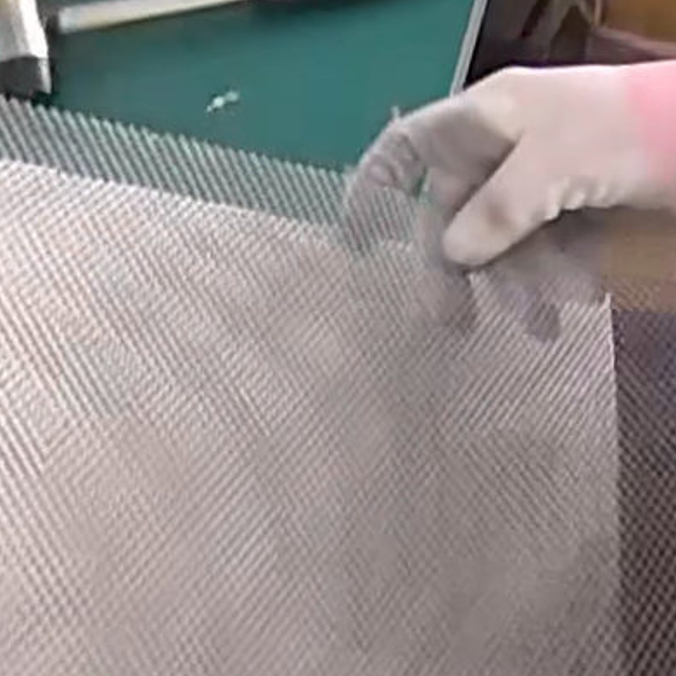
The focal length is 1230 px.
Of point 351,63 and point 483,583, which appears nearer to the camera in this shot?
point 483,583

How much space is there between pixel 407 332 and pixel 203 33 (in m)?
0.199

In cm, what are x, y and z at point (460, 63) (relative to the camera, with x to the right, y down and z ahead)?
(5.9, -13.3, 58.5)

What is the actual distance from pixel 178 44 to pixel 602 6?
10.86 inches

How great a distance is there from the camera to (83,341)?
45.9cm

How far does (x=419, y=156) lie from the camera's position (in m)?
0.463

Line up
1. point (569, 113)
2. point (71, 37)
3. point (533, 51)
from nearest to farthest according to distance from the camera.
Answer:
point (569, 113), point (71, 37), point (533, 51)

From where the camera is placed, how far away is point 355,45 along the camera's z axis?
592 mm

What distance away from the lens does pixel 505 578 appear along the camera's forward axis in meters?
0.457

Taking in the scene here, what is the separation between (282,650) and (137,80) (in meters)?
0.281

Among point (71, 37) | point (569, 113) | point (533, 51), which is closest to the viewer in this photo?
point (569, 113)

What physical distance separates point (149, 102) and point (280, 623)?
26.7cm

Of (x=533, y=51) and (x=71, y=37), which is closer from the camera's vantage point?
(x=71, y=37)

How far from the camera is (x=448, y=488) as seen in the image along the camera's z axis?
46.4 centimetres

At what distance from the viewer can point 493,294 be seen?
1.524ft

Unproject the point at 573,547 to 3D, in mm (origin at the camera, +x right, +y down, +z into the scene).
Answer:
(88, 79, 457)

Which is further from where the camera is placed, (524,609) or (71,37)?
(71,37)

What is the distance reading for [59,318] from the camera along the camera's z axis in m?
0.458

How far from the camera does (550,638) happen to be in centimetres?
45.0

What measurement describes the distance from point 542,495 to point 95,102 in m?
0.284

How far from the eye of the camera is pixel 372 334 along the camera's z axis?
46.6 cm

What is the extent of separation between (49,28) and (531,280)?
0.252 metres

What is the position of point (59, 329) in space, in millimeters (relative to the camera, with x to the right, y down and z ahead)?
(-98, -4, 457)
